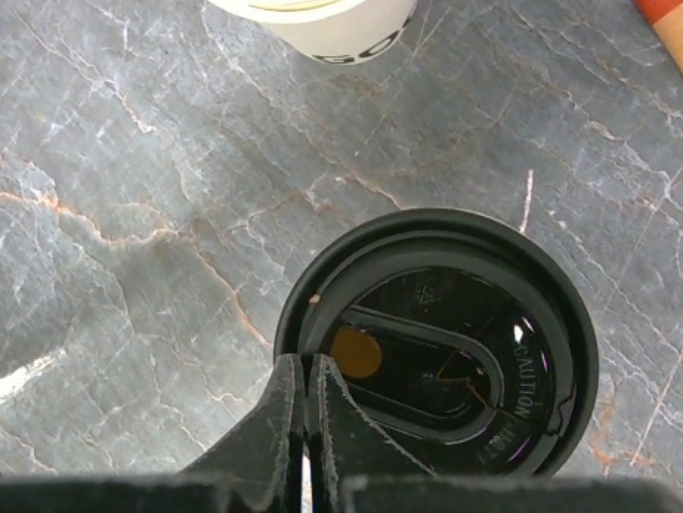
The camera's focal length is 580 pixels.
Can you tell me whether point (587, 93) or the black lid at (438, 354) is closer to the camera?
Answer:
The black lid at (438, 354)
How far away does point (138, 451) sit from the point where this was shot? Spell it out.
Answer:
Thirty-one centimetres
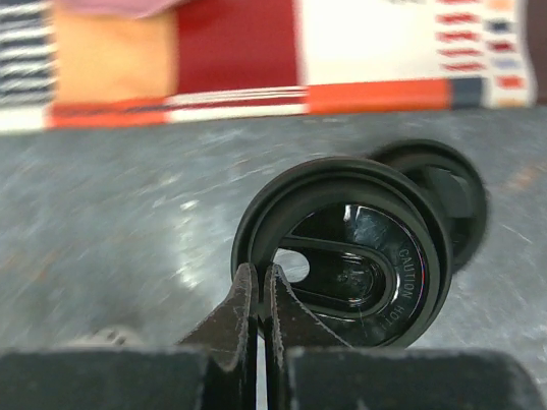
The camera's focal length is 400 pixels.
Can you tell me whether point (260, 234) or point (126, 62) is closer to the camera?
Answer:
Point (260, 234)
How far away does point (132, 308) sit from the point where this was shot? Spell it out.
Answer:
Thirty centimetres
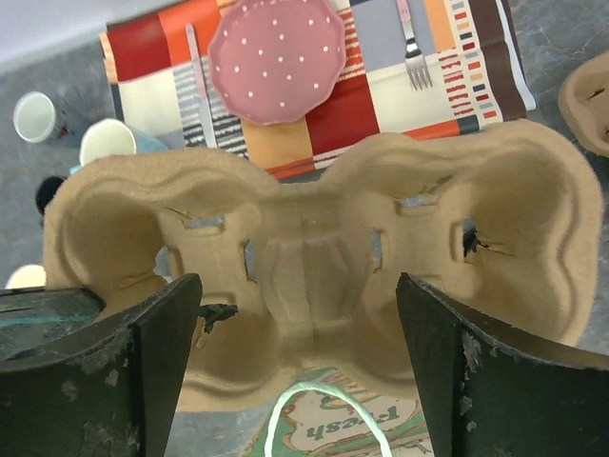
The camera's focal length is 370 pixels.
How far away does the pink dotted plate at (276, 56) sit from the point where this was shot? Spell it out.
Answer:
Fifty-one centimetres
